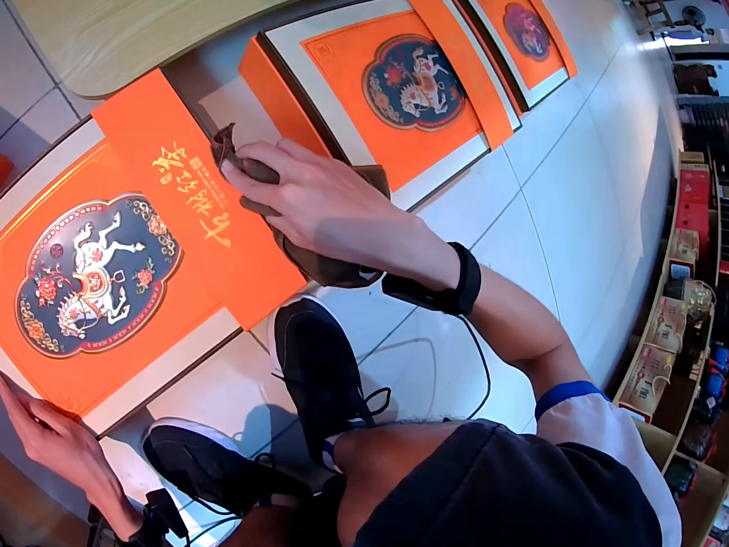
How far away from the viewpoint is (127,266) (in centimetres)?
26.5

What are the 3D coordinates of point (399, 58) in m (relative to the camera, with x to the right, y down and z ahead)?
(0.058, -0.274, 0.384)

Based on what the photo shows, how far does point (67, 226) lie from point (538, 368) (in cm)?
48.4

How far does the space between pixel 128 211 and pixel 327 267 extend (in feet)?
0.65

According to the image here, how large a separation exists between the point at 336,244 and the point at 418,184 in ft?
0.62

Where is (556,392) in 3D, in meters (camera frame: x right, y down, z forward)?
(0.169, 0.096, 0.250)

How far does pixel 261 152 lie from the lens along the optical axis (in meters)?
0.27

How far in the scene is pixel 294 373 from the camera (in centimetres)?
42.0

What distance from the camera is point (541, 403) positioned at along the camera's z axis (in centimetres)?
25.5

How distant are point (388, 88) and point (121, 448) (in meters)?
0.61

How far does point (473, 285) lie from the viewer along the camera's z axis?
295 millimetres

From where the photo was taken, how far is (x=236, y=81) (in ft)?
1.28

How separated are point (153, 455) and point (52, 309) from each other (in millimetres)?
243

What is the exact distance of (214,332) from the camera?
31.3cm

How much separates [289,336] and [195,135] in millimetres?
262

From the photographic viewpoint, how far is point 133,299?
0.892 ft

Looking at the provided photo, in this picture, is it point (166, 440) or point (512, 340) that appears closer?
point (512, 340)

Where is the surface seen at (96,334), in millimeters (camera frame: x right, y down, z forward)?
(-253, 58, 254)

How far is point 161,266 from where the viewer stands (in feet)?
0.93
